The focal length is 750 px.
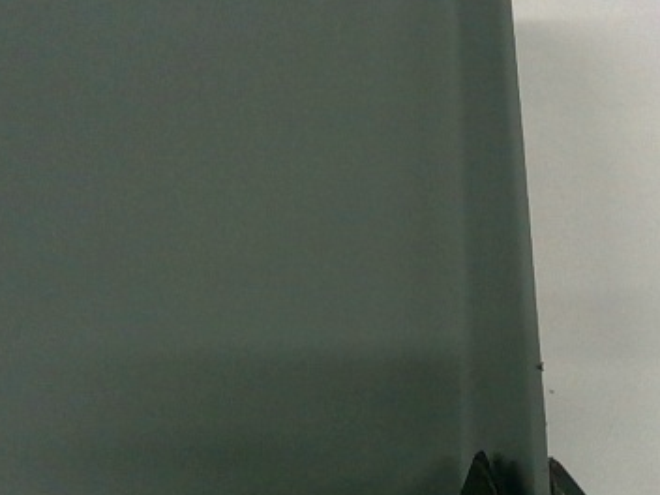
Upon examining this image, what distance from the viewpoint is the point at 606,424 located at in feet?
0.479

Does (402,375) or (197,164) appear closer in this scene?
(402,375)

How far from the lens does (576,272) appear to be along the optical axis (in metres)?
0.168

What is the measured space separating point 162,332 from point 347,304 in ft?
0.102

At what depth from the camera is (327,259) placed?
0.127 m

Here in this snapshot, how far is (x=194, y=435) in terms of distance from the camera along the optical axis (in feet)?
0.384

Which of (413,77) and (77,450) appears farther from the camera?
(413,77)

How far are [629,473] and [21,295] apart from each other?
116 millimetres

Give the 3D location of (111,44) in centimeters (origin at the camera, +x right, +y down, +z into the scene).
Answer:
(-4.0, -3.8, 15.1)

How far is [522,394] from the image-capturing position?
3.71 inches

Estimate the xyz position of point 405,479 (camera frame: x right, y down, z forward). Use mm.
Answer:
(11, 33, 106)

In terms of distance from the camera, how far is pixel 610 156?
191 mm

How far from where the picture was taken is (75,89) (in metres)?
0.146

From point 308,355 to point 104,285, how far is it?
38 millimetres

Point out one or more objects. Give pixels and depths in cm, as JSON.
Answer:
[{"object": "tray", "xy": [240, 186], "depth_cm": 13.8}]

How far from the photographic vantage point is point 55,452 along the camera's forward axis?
11.8cm

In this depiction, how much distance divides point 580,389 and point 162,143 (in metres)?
0.095
